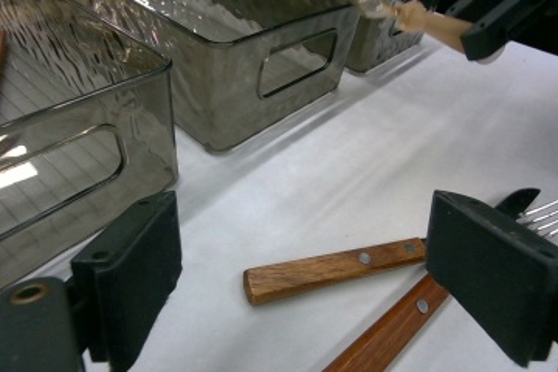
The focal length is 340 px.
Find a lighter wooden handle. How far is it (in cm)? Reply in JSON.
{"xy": [273, 282], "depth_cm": 15.8}
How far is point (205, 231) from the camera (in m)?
0.18
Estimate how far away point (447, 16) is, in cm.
20.7
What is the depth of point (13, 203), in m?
0.17
